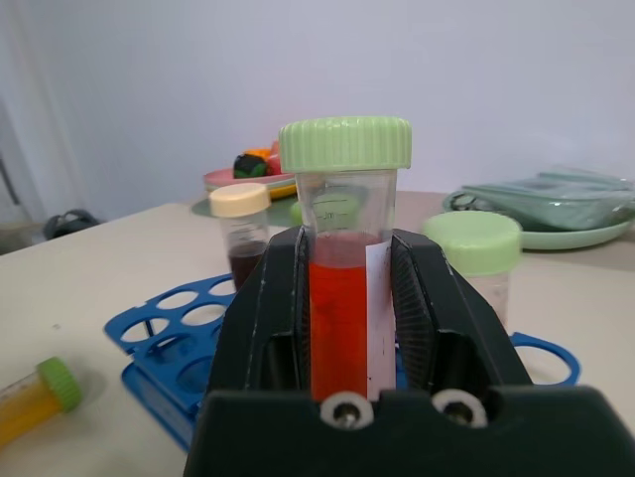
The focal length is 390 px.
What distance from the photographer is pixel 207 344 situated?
0.213 m

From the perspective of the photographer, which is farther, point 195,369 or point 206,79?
point 206,79

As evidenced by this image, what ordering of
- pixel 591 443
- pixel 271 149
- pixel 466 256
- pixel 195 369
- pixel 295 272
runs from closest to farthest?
pixel 591 443 < pixel 295 272 < pixel 466 256 < pixel 195 369 < pixel 271 149

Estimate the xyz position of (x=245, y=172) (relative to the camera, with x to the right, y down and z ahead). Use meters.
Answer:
(-0.117, -0.115, 0.678)

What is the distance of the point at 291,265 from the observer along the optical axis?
0.083 meters

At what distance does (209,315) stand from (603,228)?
14.94 inches

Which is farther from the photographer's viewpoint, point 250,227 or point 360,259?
point 250,227

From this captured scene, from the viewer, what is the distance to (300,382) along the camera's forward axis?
0.227ft

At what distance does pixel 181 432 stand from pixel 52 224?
51.97 inches

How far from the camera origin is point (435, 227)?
14.3 cm

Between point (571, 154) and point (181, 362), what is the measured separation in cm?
50.5

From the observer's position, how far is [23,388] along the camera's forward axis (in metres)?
0.228

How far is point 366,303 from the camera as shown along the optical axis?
9.7 cm

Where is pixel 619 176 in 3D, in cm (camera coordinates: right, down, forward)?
(36.3, -7.4, 45.8)

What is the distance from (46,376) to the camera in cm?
22.6

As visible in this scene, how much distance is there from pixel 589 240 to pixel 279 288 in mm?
409

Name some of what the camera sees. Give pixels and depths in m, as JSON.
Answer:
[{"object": "red tube", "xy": [340, 309], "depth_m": 0.098}]

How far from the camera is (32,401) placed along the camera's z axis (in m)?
0.227
